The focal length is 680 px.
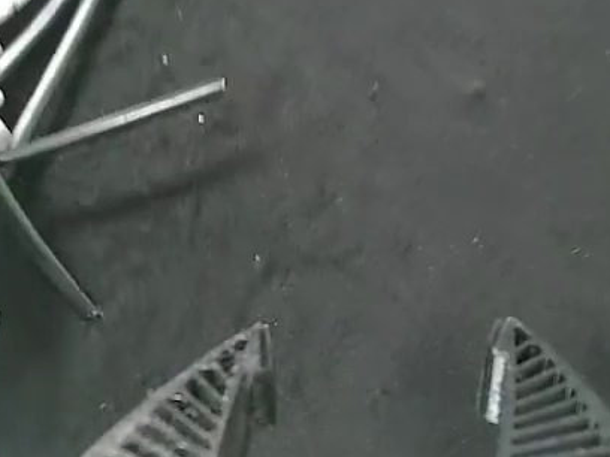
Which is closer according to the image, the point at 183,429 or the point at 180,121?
the point at 183,429

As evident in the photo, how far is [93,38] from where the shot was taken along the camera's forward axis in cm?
21.3

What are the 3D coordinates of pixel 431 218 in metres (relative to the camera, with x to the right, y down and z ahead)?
(0.035, -0.003, 0.185)

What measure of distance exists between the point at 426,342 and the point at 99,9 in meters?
0.14

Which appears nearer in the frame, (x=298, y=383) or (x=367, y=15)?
(x=298, y=383)

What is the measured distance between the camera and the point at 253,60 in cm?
20.5

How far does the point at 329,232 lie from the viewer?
18.6 centimetres

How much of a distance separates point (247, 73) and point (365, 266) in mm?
69

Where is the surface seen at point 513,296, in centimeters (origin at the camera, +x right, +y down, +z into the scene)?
(5.5, 1.8, 17.6)

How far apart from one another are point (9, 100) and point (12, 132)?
0.01 metres

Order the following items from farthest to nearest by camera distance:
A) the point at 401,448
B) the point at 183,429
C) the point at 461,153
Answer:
the point at 461,153 → the point at 401,448 → the point at 183,429

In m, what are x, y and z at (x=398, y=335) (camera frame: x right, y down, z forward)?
(0.024, 0.028, 0.175)

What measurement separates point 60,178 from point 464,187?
0.11 metres

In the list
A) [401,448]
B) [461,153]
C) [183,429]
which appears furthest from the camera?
[461,153]

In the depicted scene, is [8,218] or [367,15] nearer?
[8,218]

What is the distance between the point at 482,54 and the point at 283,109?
0.199 feet

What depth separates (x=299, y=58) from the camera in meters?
0.20

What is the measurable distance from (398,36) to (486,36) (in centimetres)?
2.6

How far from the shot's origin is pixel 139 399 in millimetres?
176

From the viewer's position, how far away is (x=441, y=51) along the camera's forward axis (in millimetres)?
201

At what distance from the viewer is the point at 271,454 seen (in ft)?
0.55

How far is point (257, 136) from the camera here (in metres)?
0.20

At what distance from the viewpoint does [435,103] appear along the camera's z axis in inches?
7.71
